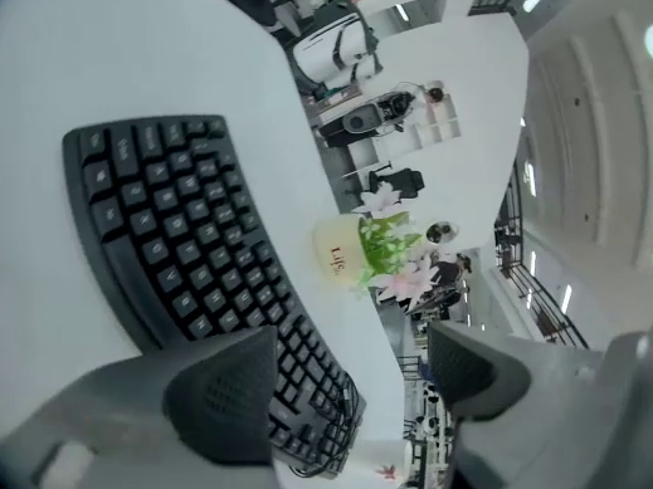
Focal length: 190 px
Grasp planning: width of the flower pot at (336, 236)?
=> around 0.072 m
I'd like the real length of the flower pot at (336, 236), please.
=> around 0.111 m
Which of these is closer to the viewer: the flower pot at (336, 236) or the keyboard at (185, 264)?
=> the keyboard
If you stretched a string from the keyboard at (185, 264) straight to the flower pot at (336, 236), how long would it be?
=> around 0.206 m
